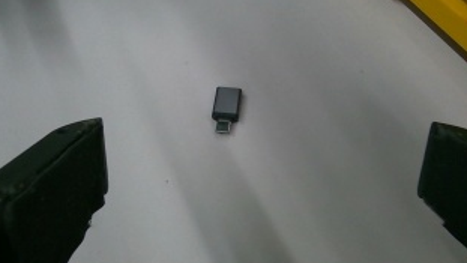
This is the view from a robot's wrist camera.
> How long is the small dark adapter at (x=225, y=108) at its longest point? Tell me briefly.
2.6 centimeters or so.
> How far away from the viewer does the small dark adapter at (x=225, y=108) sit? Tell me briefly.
Depth: 17.9 centimeters.
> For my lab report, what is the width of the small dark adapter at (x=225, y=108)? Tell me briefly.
That'd be about 1.4 centimeters.
